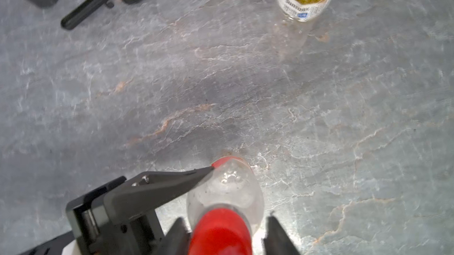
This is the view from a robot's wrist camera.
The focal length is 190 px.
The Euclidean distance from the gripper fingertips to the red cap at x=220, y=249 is 1.3 cm.
